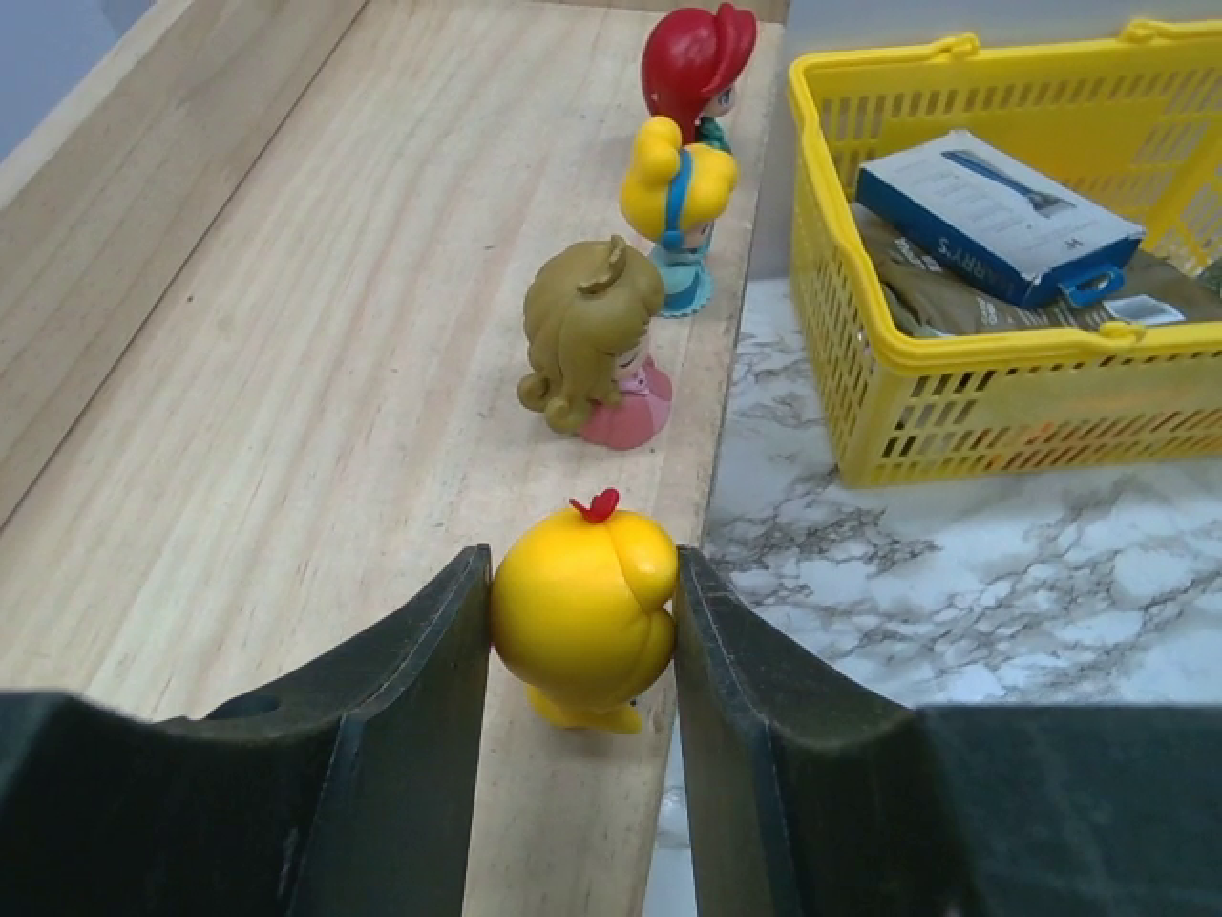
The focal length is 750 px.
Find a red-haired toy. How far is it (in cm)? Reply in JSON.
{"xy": [697, 48], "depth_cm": 22.8}
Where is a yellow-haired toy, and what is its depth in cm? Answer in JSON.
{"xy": [676, 190], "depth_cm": 19.8}
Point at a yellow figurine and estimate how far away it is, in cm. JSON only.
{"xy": [583, 587], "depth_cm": 12.8}
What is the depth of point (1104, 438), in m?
0.617
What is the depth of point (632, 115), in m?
0.286
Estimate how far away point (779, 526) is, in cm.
66.5
